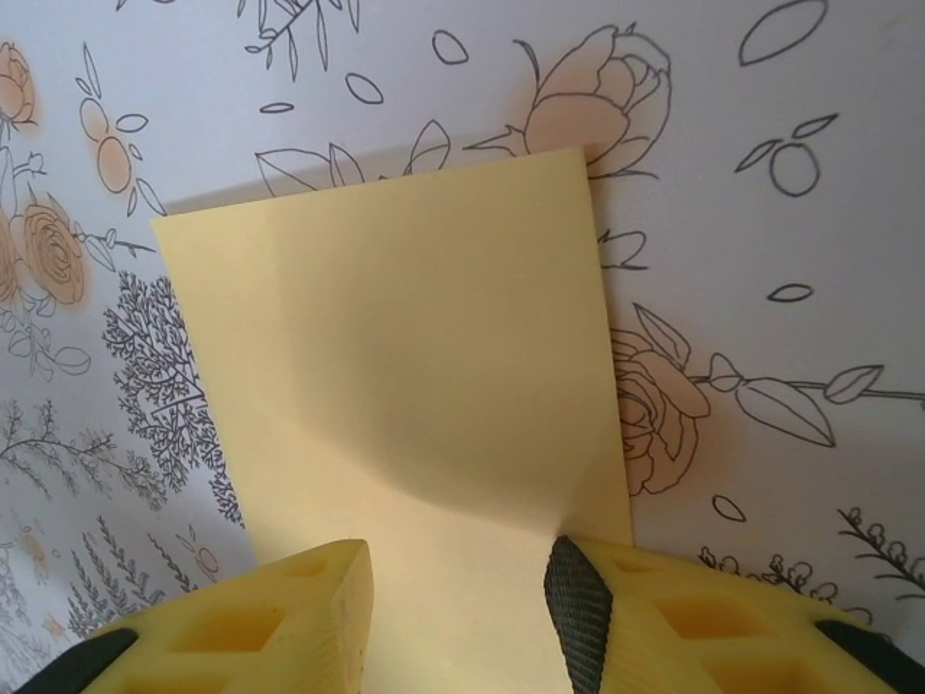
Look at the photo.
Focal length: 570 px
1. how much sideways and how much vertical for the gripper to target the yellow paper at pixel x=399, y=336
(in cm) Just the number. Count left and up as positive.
[1.2, 3.4]
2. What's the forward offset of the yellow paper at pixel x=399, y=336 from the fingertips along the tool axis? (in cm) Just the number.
1.6
